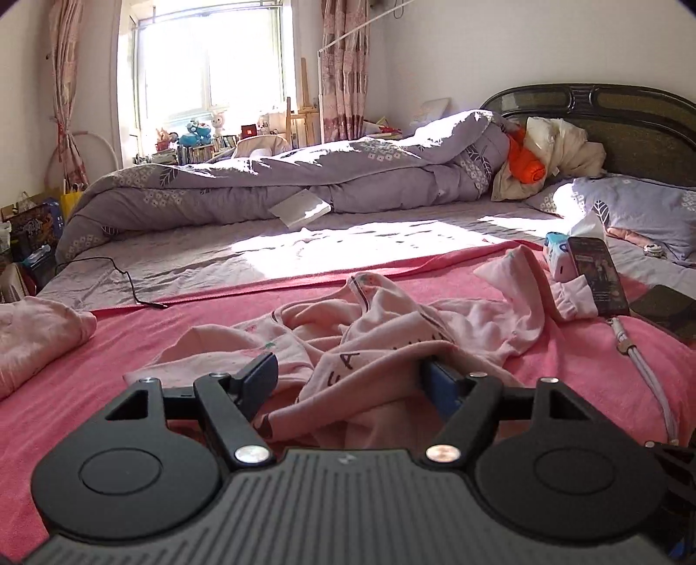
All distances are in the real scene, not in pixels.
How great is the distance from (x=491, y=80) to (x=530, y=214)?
1.00 m

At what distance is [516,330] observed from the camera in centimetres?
33.4

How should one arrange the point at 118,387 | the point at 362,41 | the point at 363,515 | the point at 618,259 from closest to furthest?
the point at 363,515 < the point at 118,387 < the point at 618,259 < the point at 362,41

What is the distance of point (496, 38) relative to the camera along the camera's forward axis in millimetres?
1218

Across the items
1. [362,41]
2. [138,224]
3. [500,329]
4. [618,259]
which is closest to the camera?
[500,329]

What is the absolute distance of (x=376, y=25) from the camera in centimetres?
206.6

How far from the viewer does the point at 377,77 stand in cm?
224.9

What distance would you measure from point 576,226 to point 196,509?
65.5cm

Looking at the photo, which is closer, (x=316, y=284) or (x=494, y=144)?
(x=316, y=284)

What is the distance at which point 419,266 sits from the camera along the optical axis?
57.2 centimetres

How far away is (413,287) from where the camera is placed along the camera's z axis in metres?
0.49

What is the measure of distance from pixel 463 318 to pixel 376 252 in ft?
1.07

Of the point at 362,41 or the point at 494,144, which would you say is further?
the point at 362,41

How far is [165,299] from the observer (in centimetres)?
46.2

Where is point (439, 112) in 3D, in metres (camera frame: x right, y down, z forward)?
(0.565, -1.079, 1.798)

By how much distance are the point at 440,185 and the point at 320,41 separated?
74.90 inches

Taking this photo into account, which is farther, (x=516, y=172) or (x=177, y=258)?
(x=516, y=172)

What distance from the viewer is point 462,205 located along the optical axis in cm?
103.6

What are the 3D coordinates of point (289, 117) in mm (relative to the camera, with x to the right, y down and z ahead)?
(-456, -1243, 2182)

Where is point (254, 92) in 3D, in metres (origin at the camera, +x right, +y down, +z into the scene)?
(-0.891, -1.772, 2.561)

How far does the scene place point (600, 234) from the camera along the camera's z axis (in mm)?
446

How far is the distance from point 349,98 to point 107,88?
1.88m

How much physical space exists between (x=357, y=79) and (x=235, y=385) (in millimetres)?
2476
